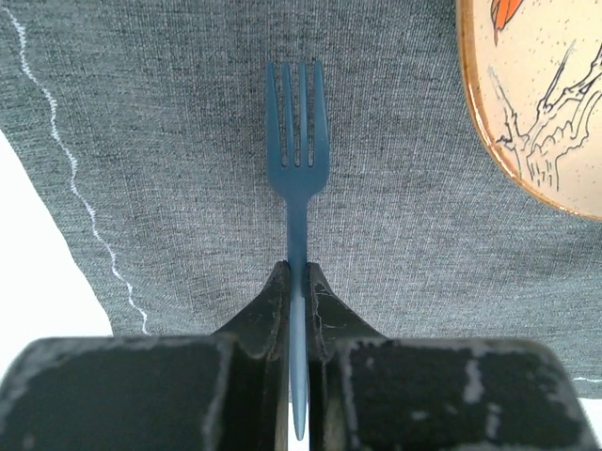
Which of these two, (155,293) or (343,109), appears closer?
(343,109)

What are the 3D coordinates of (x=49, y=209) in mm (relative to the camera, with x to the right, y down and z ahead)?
(-109, -7, 155)

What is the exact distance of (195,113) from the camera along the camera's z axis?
13.2cm

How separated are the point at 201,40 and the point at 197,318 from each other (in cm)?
13.5

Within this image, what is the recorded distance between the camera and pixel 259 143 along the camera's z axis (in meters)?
0.139

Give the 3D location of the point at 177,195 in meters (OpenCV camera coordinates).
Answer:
(-0.053, -0.013, 0.152)

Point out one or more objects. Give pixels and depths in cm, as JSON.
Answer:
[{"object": "dark grey cloth", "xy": [170, 141], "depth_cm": 13.8}, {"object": "blue fork", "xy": [298, 178], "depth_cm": 12.7}, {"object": "beige patterned plate", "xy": [536, 103], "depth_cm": 11.7}]

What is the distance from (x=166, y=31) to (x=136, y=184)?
0.061 metres

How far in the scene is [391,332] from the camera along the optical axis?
0.206 meters

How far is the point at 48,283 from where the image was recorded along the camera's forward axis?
18.0 centimetres

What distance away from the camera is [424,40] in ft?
0.391

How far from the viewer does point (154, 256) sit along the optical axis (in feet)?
0.557

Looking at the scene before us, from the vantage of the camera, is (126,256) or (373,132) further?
(126,256)

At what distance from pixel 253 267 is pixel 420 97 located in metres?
0.104

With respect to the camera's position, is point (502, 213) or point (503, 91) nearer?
point (503, 91)

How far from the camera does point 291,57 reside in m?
0.121

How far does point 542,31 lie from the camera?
0.108m
